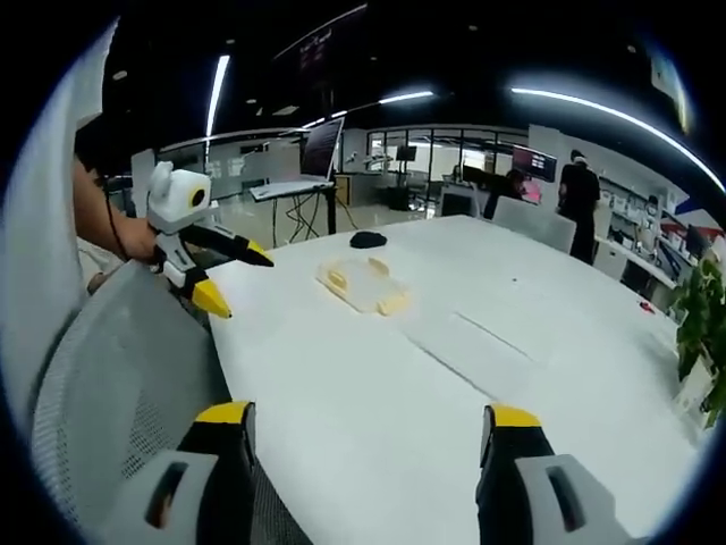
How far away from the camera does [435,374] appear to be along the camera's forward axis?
26.6 cm

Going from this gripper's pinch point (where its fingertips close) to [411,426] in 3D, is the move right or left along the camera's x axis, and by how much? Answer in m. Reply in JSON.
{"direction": "right", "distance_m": 0.035}

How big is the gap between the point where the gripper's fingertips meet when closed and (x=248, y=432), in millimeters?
77

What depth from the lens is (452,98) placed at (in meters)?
3.632

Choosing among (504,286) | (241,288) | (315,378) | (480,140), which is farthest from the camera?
(480,140)

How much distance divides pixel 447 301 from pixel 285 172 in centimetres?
550.3

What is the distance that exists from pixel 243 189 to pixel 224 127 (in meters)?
1.716

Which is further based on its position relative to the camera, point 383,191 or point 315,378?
point 383,191

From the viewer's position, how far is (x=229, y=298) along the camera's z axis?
398 mm

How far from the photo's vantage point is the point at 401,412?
0.723ft

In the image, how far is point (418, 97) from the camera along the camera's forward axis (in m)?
3.450

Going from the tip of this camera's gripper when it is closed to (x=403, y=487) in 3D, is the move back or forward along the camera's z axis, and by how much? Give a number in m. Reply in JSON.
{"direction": "forward", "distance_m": 0.021}

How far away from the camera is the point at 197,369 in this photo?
0.232m

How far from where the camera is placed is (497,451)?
0.198 ft

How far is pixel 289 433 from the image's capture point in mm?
193

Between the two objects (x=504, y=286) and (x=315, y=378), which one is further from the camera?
(x=504, y=286)

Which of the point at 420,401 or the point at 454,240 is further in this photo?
the point at 454,240

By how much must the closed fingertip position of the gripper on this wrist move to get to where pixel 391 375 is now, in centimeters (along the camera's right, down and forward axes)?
(2.1, 4.5, 13.8)

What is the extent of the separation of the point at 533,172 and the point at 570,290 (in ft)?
8.755

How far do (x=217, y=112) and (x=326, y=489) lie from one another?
569.2cm

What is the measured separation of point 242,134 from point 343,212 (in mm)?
3194

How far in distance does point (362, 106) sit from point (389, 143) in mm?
1229

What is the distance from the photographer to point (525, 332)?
1.083 feet

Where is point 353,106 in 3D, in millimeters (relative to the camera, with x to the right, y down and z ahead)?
(-246, -4163, 4243)

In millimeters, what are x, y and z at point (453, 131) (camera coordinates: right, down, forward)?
(2073, -3693, 4385)

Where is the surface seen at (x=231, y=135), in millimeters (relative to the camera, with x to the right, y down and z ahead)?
(-3003, -3499, 3972)

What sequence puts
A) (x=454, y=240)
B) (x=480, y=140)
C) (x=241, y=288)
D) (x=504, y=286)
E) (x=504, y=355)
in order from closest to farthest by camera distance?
(x=504, y=355) < (x=241, y=288) < (x=504, y=286) < (x=454, y=240) < (x=480, y=140)
